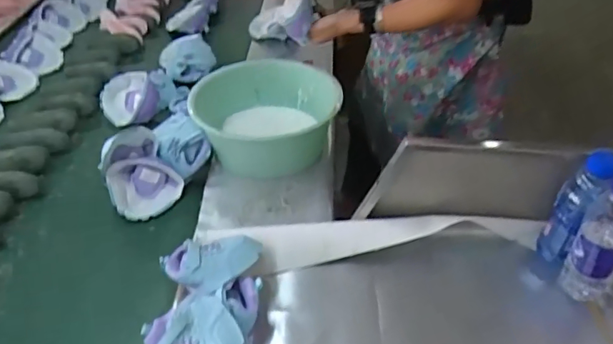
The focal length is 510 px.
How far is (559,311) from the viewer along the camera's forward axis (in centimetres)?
78.2

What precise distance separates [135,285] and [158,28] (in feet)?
3.405

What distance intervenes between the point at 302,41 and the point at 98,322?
25.40 inches

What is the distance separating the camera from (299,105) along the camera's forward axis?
1.188 m

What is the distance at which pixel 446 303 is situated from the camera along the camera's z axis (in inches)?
31.67

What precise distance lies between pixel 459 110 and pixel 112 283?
0.880m

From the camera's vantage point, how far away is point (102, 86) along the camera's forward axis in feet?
4.074

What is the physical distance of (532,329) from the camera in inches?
30.91

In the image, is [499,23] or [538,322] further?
[499,23]

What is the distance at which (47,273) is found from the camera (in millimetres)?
860

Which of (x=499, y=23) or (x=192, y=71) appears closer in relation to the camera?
(x=499, y=23)

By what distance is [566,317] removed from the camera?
769mm

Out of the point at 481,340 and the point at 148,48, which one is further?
the point at 148,48

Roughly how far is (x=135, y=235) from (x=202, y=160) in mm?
200

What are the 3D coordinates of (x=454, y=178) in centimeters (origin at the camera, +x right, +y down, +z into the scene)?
(24.0, 1.0, 83.1)

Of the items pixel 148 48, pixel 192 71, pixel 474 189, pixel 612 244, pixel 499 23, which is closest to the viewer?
pixel 612 244

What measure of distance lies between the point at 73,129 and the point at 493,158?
35.67 inches

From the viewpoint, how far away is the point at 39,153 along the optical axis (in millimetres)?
1038

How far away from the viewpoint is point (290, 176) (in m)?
1.016

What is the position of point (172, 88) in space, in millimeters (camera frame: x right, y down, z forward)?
(-334, -208, 1276)

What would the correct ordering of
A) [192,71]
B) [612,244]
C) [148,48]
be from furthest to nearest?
1. [148,48]
2. [192,71]
3. [612,244]

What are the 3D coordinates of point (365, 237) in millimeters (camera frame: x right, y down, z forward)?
(98, 109, 851)

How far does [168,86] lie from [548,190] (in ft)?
2.974
